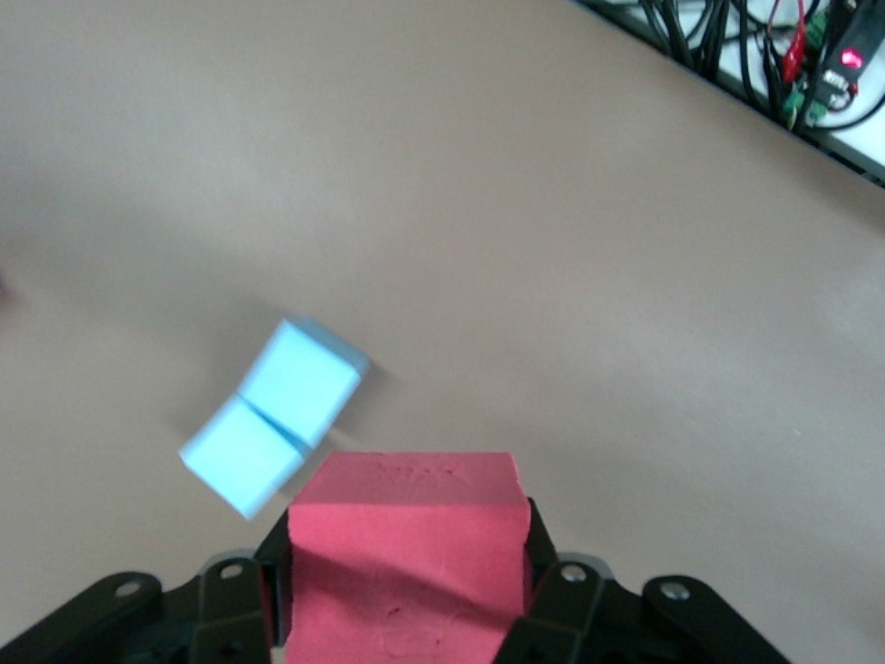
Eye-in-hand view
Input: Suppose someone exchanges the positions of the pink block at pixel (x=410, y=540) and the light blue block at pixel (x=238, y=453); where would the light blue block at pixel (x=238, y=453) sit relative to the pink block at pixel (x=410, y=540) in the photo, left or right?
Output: right
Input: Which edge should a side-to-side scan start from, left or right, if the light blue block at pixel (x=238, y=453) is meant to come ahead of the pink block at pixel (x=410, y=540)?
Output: left
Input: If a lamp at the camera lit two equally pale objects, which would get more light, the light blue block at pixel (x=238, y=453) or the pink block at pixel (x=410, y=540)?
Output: the pink block
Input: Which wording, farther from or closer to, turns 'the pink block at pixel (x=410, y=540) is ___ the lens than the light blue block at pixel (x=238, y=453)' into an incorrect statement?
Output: farther from
